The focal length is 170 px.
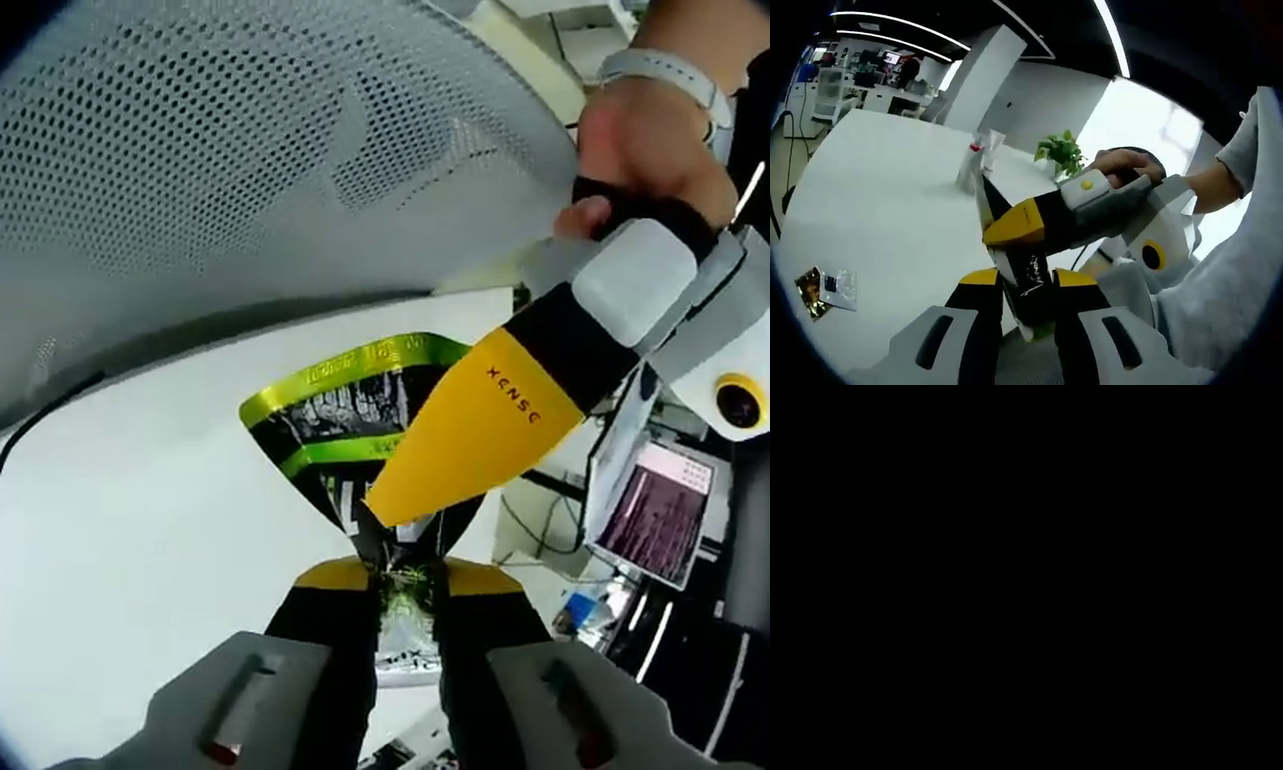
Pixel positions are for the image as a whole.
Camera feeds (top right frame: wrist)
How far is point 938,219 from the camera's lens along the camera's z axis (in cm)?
31.1

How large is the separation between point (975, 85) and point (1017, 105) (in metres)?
1.04

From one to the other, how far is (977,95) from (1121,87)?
250.9 centimetres

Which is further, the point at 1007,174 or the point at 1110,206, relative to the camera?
the point at 1007,174

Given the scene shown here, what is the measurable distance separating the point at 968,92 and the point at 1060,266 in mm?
2995

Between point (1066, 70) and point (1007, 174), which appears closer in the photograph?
point (1007, 174)

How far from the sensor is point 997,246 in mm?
108

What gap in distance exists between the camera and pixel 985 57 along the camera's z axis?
7.094 ft

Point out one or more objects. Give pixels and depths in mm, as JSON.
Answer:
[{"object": "small green plant", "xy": [1062, 152], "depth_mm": 1173}, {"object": "table", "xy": [890, 208], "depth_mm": 249}]

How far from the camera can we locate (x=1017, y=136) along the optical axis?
318.6cm

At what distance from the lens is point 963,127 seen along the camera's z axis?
277.9 centimetres

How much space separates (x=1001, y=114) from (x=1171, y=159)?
3.36 meters

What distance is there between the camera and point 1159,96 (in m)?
1.81

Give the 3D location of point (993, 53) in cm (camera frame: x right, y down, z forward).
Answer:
(-62.8, -241.4, 217.2)

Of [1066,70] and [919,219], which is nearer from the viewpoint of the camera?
[919,219]

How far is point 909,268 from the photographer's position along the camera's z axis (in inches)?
7.30

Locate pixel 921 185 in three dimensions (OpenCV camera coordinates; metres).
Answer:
(-0.277, -0.019, 0.372)

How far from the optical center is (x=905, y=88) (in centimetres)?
218.1
